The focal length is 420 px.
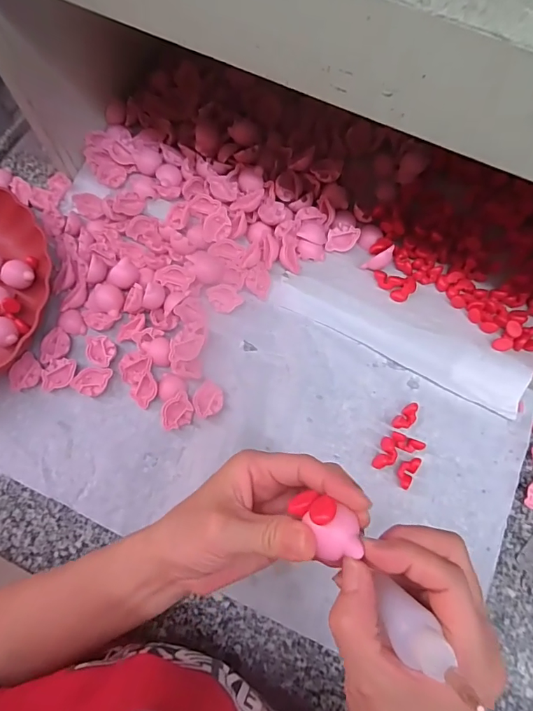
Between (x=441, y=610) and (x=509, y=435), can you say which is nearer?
(x=441, y=610)

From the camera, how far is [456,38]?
0.627 feet

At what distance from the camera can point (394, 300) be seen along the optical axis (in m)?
0.443

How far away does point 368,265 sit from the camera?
44.2cm

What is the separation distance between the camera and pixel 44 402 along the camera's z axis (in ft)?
1.351

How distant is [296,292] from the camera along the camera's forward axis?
1.472 ft

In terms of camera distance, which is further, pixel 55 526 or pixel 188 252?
pixel 188 252

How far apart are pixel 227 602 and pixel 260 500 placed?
17.6 centimetres

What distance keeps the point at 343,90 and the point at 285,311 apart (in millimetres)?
236

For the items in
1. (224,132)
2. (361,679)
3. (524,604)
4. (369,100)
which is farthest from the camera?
(224,132)

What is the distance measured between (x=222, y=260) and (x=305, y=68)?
0.235 m

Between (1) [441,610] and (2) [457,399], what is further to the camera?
(2) [457,399]

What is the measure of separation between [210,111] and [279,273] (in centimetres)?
20.2

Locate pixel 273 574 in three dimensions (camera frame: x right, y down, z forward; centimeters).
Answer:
(0.6, 19.1, 37.0)

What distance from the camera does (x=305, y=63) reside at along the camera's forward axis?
231 millimetres

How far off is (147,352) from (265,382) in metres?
0.120

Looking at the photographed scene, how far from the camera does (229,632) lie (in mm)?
362

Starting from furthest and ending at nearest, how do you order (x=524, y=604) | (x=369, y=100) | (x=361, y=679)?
1. (x=524, y=604)
2. (x=369, y=100)
3. (x=361, y=679)

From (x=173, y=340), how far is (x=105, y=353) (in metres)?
0.070

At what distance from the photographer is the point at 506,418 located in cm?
41.9

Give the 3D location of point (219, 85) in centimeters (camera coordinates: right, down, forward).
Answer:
(-5.5, -31.7, 50.0)

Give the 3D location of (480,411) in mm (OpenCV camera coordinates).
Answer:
(210, 55, 417)

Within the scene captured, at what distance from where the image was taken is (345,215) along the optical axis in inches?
18.11
